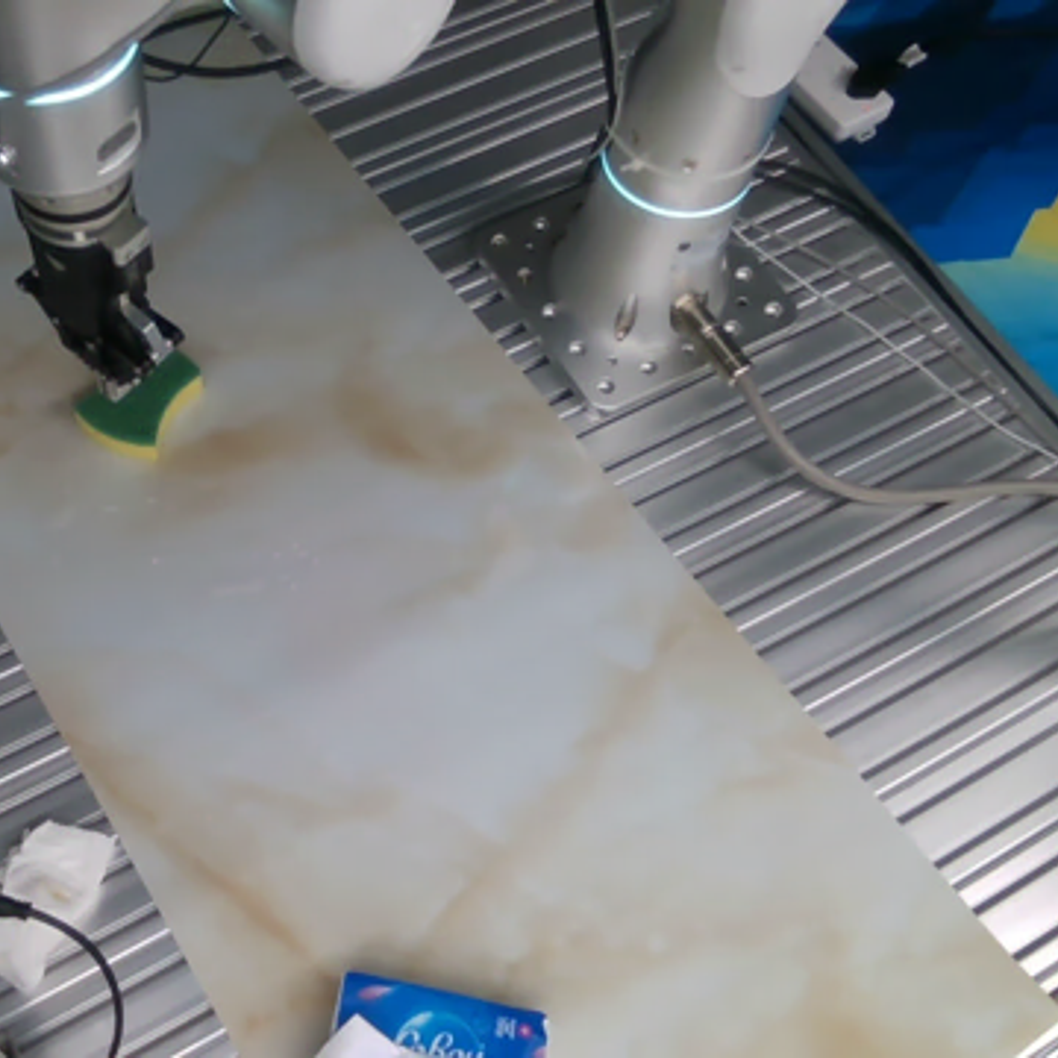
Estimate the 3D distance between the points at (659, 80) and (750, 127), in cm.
7.8
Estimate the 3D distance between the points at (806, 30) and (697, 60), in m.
0.073
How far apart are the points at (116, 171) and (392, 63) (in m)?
0.175
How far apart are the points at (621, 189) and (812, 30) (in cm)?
19.7
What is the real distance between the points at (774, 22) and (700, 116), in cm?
10.2
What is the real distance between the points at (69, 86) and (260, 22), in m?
0.104
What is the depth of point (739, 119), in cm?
98.9
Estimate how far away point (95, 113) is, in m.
0.703
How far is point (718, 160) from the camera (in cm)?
102.6
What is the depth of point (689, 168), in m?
1.034
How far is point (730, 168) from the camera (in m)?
1.039
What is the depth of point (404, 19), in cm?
63.8
